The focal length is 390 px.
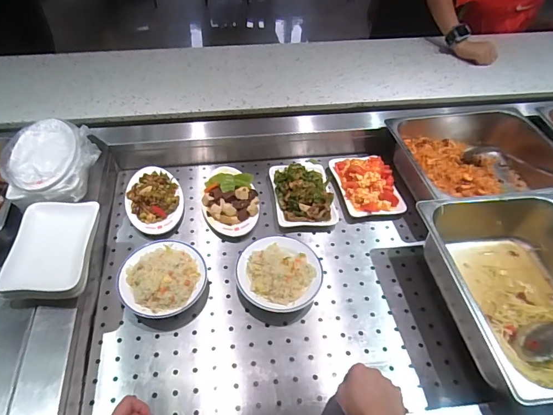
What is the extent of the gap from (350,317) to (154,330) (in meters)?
0.33

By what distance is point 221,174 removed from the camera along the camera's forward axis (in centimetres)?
82.4

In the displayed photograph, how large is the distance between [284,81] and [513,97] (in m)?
0.55

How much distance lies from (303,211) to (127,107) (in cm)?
46.3

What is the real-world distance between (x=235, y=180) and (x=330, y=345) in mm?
372

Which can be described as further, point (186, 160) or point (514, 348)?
point (186, 160)

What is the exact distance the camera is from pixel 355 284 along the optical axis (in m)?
0.71

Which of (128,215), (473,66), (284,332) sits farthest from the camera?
(473,66)

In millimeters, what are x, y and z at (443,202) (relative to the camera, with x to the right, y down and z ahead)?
(279, -8, 683)

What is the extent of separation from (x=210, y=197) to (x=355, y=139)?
37.7 centimetres

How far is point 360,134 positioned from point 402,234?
26.5 centimetres

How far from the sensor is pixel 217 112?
2.890ft

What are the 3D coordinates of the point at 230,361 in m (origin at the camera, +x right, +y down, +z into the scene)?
(-0.073, 0.241, 0.608)

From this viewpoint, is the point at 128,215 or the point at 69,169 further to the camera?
the point at 128,215

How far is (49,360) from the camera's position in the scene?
515mm

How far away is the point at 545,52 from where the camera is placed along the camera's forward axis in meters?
1.08

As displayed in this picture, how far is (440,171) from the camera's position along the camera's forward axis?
0.84m

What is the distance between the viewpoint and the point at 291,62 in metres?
1.03

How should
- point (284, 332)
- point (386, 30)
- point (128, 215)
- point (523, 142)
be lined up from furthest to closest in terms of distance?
point (386, 30) → point (523, 142) → point (128, 215) → point (284, 332)

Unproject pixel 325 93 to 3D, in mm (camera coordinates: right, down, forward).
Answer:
(113, -266, 928)

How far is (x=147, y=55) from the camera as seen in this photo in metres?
1.04

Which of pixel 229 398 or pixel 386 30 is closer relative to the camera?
pixel 229 398

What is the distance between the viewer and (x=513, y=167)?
92.8 centimetres
